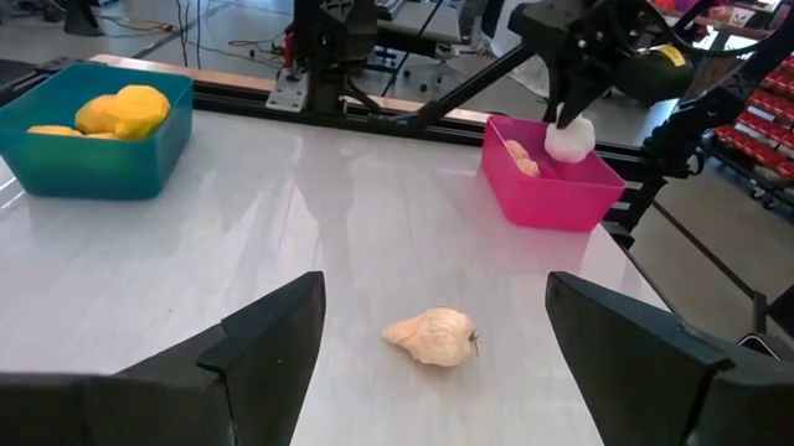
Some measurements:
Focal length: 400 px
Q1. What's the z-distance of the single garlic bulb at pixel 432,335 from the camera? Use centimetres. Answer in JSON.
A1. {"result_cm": 27.9}

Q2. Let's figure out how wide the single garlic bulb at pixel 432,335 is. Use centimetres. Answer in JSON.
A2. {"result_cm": 3.9}

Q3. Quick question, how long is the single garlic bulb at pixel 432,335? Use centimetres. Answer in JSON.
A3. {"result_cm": 7.0}

